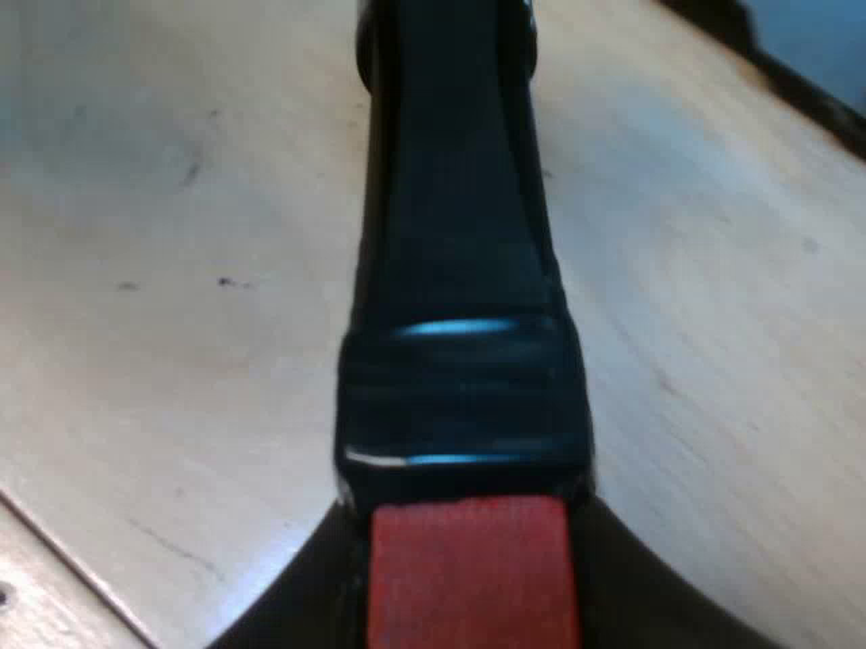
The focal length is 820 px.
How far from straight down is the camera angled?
Approximately 23°
